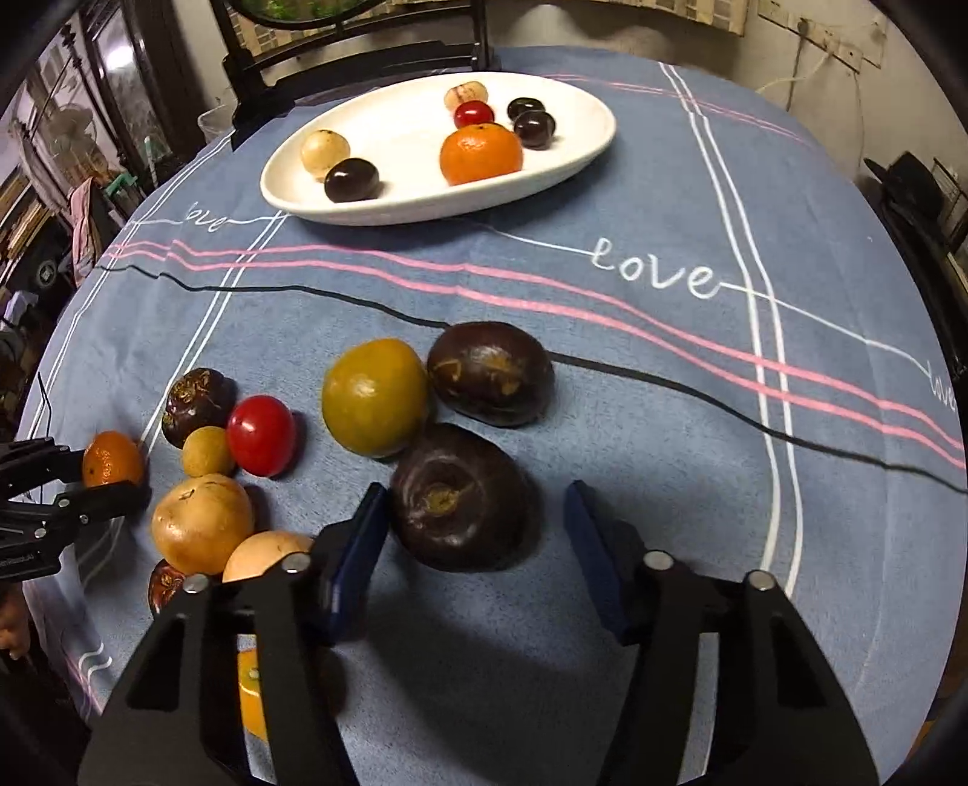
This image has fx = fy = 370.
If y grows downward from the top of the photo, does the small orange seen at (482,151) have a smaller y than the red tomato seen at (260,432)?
yes

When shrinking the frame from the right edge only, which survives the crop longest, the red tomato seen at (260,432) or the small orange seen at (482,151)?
the red tomato

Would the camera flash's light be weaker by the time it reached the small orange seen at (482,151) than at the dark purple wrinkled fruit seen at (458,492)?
yes

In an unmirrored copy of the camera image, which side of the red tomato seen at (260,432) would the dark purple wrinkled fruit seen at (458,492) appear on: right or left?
right

